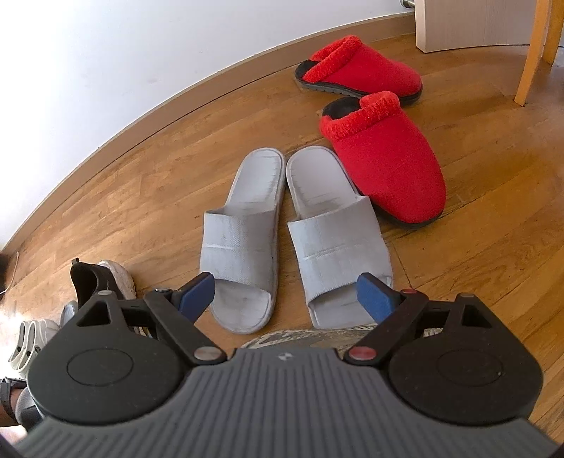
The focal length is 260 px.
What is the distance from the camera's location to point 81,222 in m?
0.535

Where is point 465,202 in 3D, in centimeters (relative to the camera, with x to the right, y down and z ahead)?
(23.9, -3.3, 30.0)

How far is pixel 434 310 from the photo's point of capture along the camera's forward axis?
0.080 metres

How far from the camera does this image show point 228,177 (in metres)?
0.416

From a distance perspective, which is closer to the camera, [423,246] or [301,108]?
[423,246]

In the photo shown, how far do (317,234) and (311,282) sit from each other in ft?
0.168

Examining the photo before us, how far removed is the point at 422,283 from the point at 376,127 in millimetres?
195

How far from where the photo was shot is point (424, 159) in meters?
0.293

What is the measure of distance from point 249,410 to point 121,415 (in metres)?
0.026

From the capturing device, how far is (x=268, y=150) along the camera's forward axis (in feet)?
1.348

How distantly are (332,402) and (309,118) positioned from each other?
0.443 metres

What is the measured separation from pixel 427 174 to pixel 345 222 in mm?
127

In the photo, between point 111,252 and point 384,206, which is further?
point 111,252

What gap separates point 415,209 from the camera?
0.975 ft

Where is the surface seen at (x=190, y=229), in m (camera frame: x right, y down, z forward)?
(-0.153, 0.005, 0.396)

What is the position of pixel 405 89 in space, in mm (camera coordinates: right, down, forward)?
(193, -226, 365)

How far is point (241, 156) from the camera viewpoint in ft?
1.397

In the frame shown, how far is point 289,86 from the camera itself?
48.0cm

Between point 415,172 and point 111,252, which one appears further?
point 111,252

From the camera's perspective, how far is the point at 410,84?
364mm

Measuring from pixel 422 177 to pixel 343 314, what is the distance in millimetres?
190
